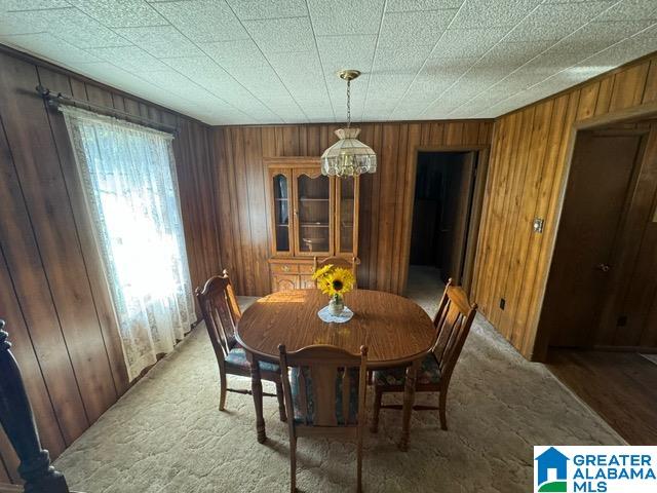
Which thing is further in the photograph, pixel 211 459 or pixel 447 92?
pixel 447 92

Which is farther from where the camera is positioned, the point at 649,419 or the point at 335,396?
the point at 649,419

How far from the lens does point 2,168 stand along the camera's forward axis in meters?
1.37

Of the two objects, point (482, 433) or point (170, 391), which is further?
point (170, 391)

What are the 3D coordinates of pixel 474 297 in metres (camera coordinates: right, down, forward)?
(1.91, 0.66, 3.46)

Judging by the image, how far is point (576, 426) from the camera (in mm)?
1771

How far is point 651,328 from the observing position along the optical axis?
2.48 m

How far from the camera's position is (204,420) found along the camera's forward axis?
6.07 ft

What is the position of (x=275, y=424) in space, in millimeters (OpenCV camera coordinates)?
(-362, 1220, 1813)

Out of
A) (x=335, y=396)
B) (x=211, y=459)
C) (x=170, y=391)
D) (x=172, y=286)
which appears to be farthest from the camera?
(x=172, y=286)

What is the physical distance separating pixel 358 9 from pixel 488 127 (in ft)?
8.81

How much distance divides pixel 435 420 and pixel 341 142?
6.78ft

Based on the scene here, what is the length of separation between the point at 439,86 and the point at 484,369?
2.37 metres

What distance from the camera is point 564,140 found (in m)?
2.10

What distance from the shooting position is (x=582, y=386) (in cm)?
212

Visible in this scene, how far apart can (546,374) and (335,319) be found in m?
1.96

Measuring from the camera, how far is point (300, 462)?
1.57 m

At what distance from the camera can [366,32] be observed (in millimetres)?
1280

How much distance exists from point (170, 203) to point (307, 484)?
2481mm

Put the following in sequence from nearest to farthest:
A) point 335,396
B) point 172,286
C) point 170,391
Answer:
1. point 335,396
2. point 170,391
3. point 172,286

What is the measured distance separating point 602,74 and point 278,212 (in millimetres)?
3001

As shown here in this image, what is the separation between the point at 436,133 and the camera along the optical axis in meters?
3.18

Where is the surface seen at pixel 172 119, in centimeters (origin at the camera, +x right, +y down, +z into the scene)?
(-158, -129, 269)
